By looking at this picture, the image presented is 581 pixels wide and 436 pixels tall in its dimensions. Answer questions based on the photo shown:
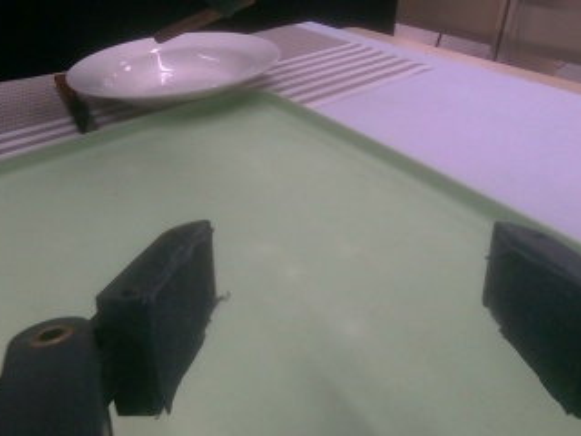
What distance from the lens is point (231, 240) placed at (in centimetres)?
23.5

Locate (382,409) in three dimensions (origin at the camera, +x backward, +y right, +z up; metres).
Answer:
(-0.153, 0.036, -0.075)

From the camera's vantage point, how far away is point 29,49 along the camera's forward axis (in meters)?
0.537

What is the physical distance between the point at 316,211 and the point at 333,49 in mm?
342

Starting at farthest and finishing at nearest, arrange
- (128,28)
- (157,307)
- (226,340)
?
(128,28)
(226,340)
(157,307)

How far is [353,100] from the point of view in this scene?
388mm

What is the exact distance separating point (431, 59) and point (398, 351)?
41.7 cm

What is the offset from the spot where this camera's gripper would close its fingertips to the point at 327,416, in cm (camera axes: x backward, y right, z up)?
(-4.1, -0.1, -7.1)

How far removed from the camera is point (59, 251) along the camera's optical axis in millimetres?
237

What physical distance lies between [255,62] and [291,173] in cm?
19.1

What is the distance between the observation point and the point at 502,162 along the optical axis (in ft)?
0.946

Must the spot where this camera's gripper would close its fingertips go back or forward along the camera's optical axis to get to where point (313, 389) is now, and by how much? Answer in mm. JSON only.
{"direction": "forward", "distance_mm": 50}

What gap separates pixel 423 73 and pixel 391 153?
0.669ft

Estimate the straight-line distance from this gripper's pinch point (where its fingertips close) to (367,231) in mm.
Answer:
126

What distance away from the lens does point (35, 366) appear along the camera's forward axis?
5.7 centimetres

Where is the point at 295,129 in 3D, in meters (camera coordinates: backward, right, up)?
(-0.339, 0.005, 0.076)

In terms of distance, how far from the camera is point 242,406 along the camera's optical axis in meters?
0.159

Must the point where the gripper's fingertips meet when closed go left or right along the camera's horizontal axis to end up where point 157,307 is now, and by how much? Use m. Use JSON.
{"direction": "left", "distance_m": 0.038}

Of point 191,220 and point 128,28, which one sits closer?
point 191,220

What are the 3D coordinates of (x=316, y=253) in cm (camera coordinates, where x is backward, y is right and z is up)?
(-22.3, 1.5, -2.0)

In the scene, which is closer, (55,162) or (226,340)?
(226,340)

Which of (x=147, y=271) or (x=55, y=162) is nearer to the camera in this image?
(x=147, y=271)

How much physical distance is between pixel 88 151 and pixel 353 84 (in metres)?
0.265

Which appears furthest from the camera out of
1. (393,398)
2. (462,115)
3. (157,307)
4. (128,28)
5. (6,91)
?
(128,28)

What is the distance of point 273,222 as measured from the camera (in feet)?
0.806

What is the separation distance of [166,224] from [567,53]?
0.865m

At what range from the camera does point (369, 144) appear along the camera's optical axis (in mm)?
303
